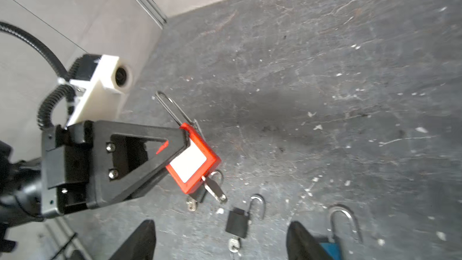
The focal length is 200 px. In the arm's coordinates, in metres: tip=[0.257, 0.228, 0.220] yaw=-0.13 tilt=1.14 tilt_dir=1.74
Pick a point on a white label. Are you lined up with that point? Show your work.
White label: pixel (187, 162)
Where the gripper would land if lowered straight down: (310, 245)
Offset right in the image ≈ -0.053 m
Offset up in the image ≈ 0.054 m
Image right, in the arm's axes = (cos(yaw), sin(yaw)) = (cos(-0.13), sin(-0.13)) = (0.992, -0.130)
Image up, in the arm's axes = (-sin(yaw), cos(yaw)) = (0.130, 0.992)
Move = offset right × image right + offset up × image up = -0.053 × (0.992, -0.130) + 0.054 × (0.130, 0.992) = (-0.046, 0.060) m
New position = tip + move = (0.257, 0.228) + (-0.046, 0.060) = (0.211, 0.288) m
Distance to move = √((-0.046)² + 0.060²) = 0.076 m
Lined up (within 0.02 m)? 0.076 ≥ 0.02, so no
